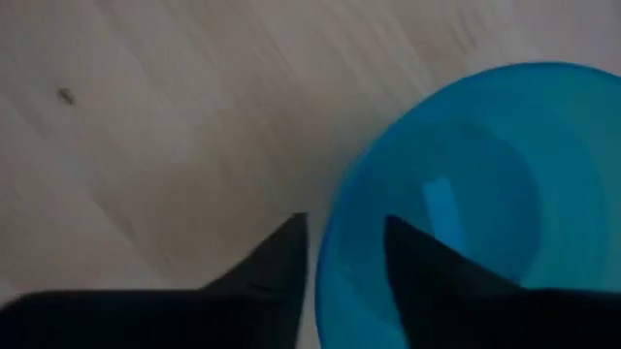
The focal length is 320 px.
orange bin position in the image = Not in this picture.
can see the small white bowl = No.
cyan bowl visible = Yes.
